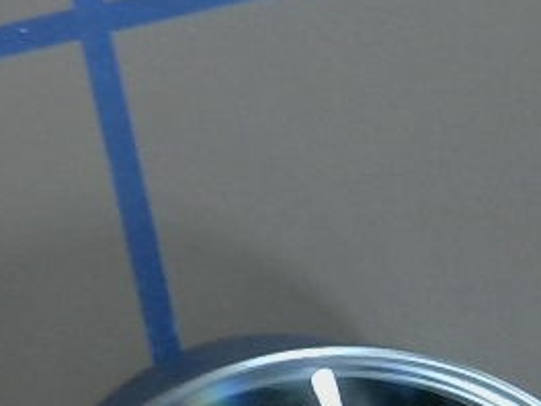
Please report the distance between the lens and the spot at 164,265. Use centimetres.

30.5 centimeters

Where along the depth axis is the spot at 492,263, counting from the camera, in centimetres?

32.9 centimeters

Quick one: depth of the spot at 48,353, in centimetres?

29.6 centimeters

Is the spot at 80,281 less than 12 centimeters from the camera?

Nope

Is the spot at 343,85 at less than 20 centimeters from the camera?

Nope

Depth of the spot at 353,240 from the viewer, in centimetres?

31.9 centimeters

Please tell me the depth of the spot at 494,335 as seen from the camera. Use centimetres.

32.8 centimeters

How much is the distance from the spot at 343,85 to the spot at 353,240, in centimetres?

5.1 centimeters

